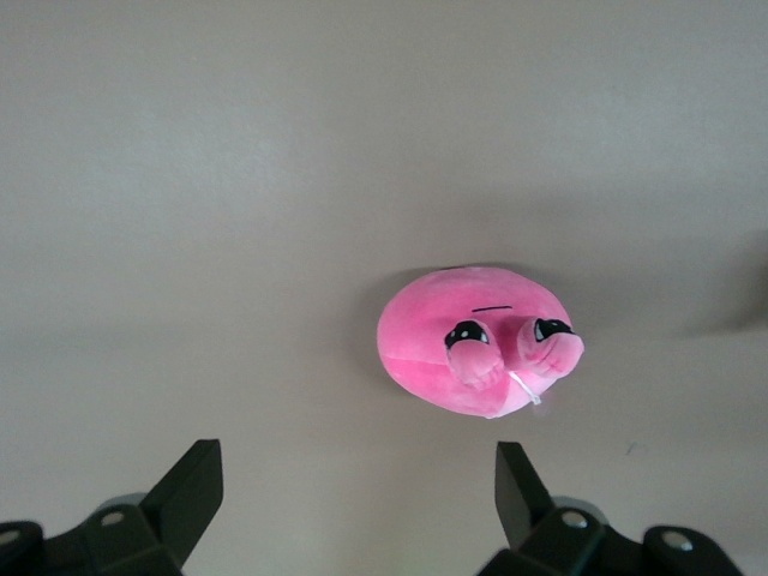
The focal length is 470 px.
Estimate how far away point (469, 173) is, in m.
0.506
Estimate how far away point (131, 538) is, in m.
0.100
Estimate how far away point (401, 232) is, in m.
0.520
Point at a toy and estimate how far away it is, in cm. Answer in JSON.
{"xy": [475, 341], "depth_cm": 35.4}
